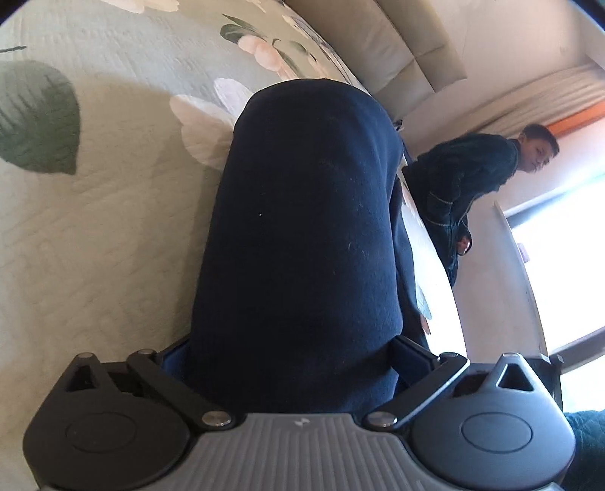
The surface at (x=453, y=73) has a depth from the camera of 1206 mm.
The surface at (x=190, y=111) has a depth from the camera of 208 mm.
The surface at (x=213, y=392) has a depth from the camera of 105 mm.
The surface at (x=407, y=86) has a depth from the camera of 1286 mm.
